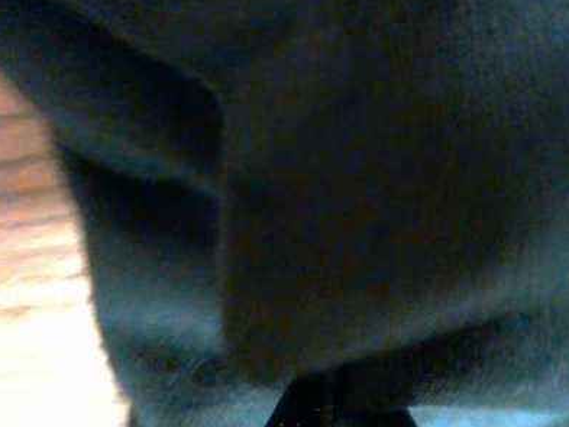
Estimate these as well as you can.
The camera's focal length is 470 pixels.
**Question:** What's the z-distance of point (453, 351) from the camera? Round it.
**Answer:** Approx. 9 centimetres.

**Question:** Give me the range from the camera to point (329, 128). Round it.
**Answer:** Approx. 7 centimetres.

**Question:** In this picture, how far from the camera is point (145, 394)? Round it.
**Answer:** Approx. 10 centimetres.

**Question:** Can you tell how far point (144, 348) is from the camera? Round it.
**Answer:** Approx. 10 centimetres.

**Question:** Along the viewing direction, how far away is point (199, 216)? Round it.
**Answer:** Approx. 8 centimetres.

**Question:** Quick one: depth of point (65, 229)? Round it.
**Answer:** Approx. 9 centimetres.

